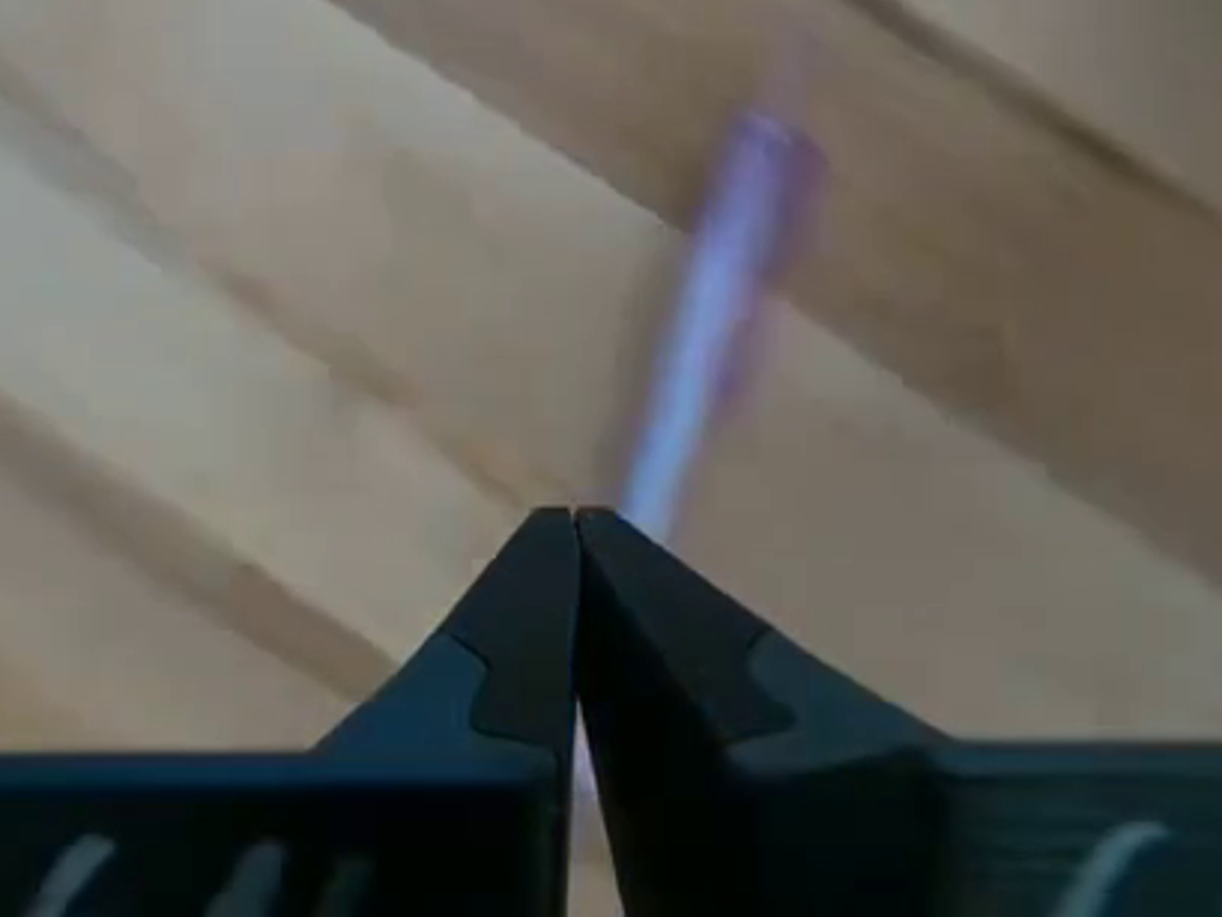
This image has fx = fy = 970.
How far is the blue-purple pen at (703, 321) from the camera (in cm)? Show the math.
Actual size ≈ 1.3 cm
Opposite edges: (673, 311), (752, 339)
Apparent size = √((752 - 673)² + (339 - 311)²) = 84 px
Depth = focal length · actual size / apparent size = 970 · 1.3 / 84 = 15.0 cm
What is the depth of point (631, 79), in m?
0.148
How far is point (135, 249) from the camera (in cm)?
16.4
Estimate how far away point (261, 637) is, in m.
0.176
